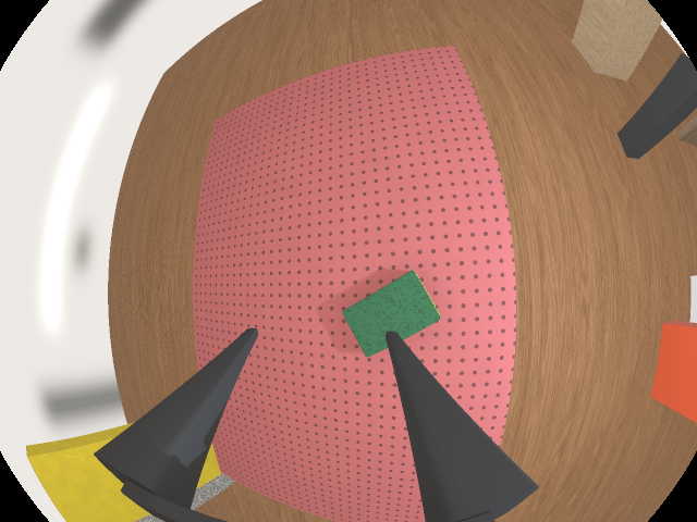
Roughly how far is pixel [290, 69] from the sponge @ [391, 313] in the actual scene? 215.2 cm
Determine the additional camera distance of pixel [486, 49] over pixel [424, 81]. 68.2 cm
Of the two, pixel [290, 69] and pixel [280, 211], which one is farther back? Pixel [290, 69]
Depth of the sponge @ [391, 313] from the viewer? 31.1 cm
So is pixel [445, 77] further from the camera than 20 cm, would you say? Yes
Say how far pixel [424, 81] is from pixel [445, 77]. 4.2 cm
